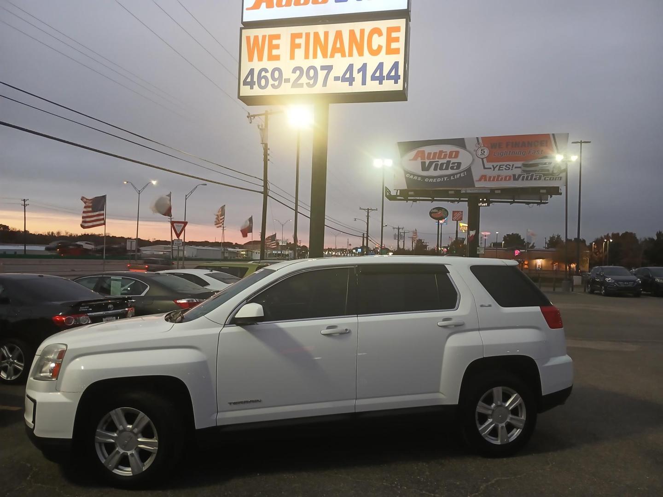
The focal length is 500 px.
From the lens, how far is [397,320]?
4367 millimetres

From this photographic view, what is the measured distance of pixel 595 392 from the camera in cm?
682

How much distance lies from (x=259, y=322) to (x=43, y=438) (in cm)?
185

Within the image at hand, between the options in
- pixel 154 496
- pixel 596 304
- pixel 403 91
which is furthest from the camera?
pixel 596 304

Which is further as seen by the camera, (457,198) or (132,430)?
(457,198)

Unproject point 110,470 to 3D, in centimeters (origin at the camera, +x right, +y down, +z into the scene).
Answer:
(-172, 173, 385)

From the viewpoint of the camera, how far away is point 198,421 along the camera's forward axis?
12.9ft

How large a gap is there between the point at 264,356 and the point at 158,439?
1.01m

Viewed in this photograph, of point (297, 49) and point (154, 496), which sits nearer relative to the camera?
point (154, 496)

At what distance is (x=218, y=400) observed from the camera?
3986 millimetres

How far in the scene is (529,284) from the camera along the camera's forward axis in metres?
4.90

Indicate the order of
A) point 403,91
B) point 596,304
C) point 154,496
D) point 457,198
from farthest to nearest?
point 457,198 > point 596,304 > point 403,91 > point 154,496

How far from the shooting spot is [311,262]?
4582 millimetres

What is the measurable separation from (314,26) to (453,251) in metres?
39.5

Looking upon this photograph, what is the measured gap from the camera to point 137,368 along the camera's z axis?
152 inches

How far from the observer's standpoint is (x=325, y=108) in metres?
16.3

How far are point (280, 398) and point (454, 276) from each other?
1948 millimetres

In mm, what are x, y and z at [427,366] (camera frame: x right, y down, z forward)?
(842, 1036, 4344)

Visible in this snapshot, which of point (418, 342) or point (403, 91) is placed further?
point (403, 91)

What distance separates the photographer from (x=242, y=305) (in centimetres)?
421

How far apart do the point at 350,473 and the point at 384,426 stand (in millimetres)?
477

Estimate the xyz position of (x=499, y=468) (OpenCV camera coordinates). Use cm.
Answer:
(144, 190, 426)

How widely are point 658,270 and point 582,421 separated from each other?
28399 mm
